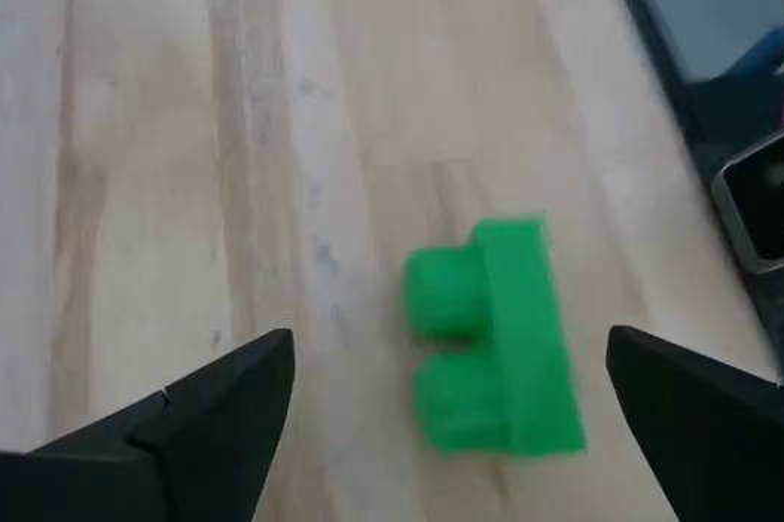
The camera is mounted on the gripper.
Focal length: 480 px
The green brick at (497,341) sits 2 cm from the gripper's fingertips.
